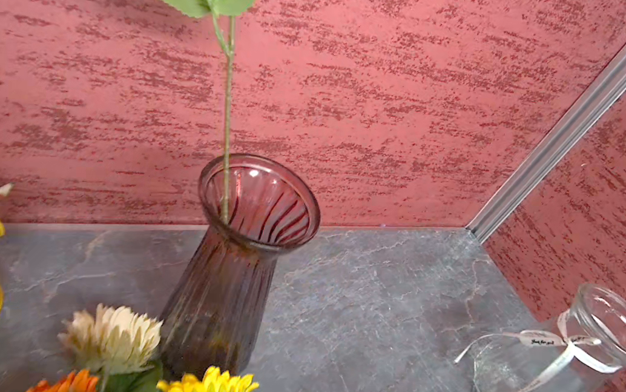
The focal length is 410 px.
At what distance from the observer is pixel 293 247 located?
28.9 centimetres

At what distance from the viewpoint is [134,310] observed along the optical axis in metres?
0.427

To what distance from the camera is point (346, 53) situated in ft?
1.582

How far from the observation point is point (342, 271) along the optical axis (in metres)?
0.609

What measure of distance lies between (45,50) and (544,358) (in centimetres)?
59.6

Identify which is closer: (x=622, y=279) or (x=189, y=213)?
(x=189, y=213)

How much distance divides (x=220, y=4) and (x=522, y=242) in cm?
73.8

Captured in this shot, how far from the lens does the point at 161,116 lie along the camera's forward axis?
0.444m

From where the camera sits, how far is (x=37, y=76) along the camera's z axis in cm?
36.5

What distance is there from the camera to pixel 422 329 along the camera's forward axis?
595 mm

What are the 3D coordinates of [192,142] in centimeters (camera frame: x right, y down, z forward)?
(-14.7, -6.0, 48.3)

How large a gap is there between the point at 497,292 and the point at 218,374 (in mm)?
547

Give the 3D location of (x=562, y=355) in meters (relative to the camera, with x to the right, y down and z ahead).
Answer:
(0.267, 0.164, 0.464)

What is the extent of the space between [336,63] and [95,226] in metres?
0.344

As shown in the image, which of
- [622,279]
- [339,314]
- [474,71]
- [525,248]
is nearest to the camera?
[339,314]

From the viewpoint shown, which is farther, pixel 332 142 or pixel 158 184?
pixel 332 142

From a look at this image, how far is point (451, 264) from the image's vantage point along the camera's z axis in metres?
0.730

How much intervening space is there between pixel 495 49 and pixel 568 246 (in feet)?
1.236

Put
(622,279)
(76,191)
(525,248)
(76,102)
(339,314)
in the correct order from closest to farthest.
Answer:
(76,102) < (76,191) < (339,314) < (622,279) < (525,248)

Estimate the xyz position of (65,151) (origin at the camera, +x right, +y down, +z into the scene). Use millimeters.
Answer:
(-273, -46, 427)

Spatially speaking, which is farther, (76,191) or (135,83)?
(76,191)

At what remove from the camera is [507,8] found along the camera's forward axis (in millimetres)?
528

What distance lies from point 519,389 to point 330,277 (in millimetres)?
262
